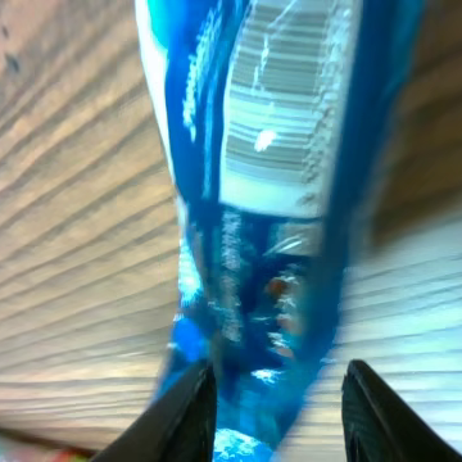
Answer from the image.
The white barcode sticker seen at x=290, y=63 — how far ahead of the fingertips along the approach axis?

Still 16 mm.

